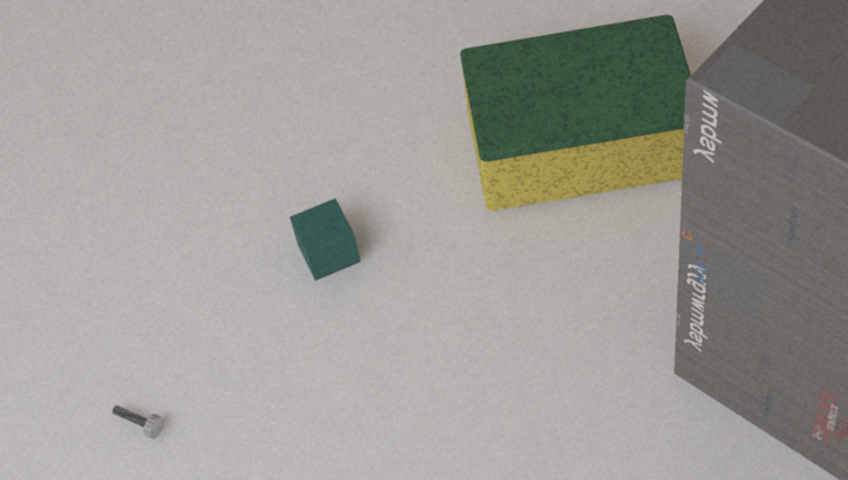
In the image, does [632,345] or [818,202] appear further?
[632,345]

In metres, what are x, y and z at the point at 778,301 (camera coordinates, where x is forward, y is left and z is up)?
(0.532, -0.119, -0.021)

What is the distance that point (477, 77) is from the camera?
668mm

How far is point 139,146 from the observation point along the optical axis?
720 mm

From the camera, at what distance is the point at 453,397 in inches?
24.68

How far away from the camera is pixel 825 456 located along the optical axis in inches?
22.96

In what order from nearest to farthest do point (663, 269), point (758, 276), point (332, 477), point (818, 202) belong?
point (818, 202)
point (758, 276)
point (332, 477)
point (663, 269)

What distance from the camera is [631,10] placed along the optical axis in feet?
2.416

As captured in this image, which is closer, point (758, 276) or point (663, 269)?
point (758, 276)

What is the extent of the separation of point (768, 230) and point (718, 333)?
7.8cm

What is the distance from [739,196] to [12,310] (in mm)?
326

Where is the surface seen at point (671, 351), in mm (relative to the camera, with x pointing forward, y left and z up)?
(628, -98, -44)

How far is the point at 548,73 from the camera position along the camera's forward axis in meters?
0.666

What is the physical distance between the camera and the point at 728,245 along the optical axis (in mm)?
529

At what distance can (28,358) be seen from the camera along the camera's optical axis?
65.9 cm

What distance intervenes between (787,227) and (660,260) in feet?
0.517

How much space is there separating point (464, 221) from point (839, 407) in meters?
0.190
